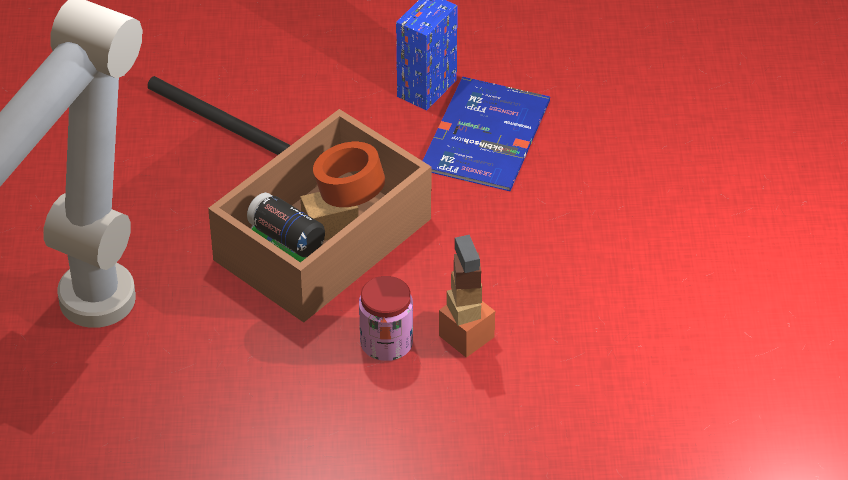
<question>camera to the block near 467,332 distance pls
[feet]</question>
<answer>11.9 ft</answer>
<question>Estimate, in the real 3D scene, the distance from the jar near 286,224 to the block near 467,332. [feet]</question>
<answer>1.1 ft</answer>
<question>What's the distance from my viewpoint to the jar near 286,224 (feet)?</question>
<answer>12.1 ft</answer>
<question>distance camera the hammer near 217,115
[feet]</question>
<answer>13.1 ft</answer>
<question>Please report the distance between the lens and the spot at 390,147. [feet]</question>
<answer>12.5 ft</answer>
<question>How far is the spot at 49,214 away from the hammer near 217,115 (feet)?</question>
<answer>1.6 ft</answer>
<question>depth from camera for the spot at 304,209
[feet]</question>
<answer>12.5 ft</answer>
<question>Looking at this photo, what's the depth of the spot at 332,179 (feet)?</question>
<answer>12.3 ft</answer>
